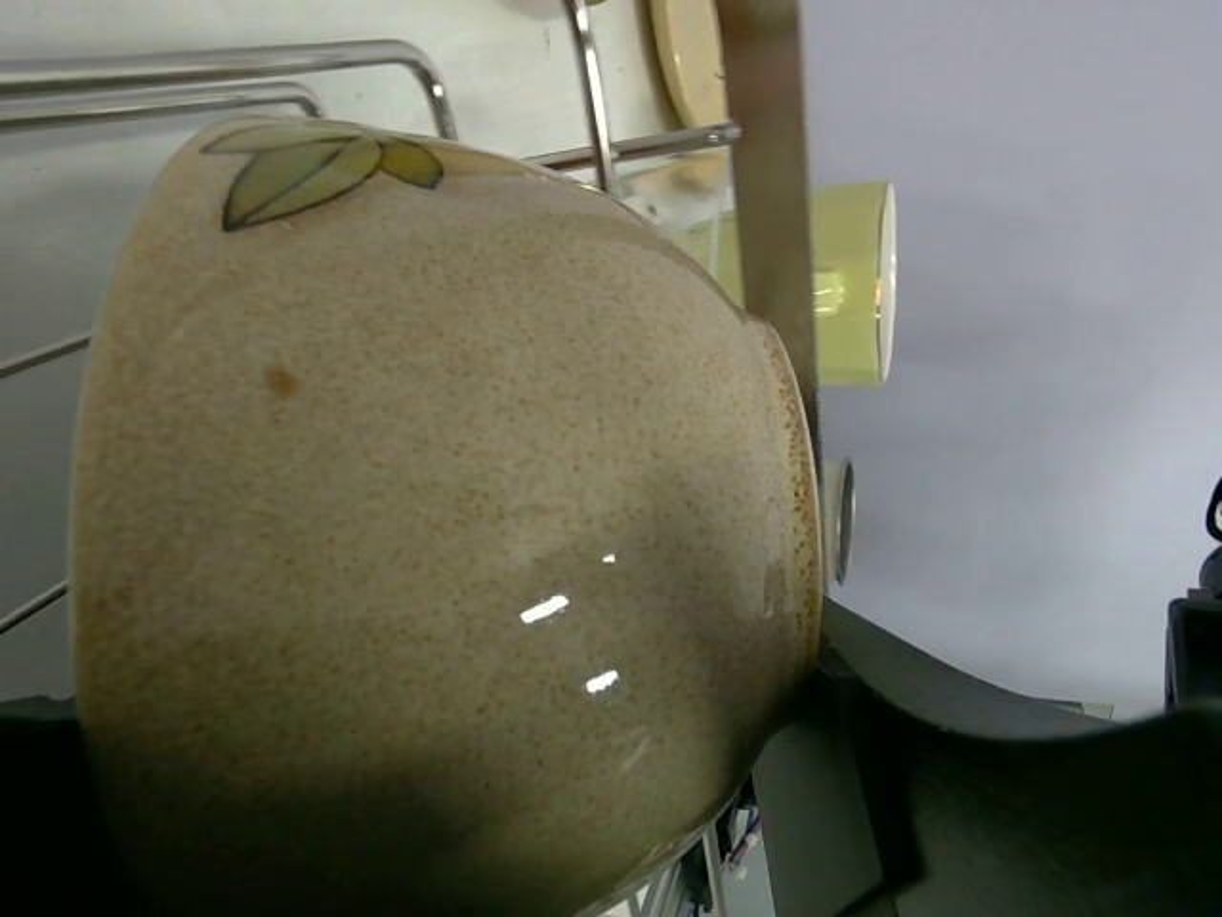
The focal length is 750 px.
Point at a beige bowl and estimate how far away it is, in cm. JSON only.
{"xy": [447, 583], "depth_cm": 5.7}
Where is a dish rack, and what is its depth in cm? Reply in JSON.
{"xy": [44, 94], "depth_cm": 12.0}
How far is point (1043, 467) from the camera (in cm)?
62.9
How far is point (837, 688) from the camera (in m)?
0.076
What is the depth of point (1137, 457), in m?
0.596
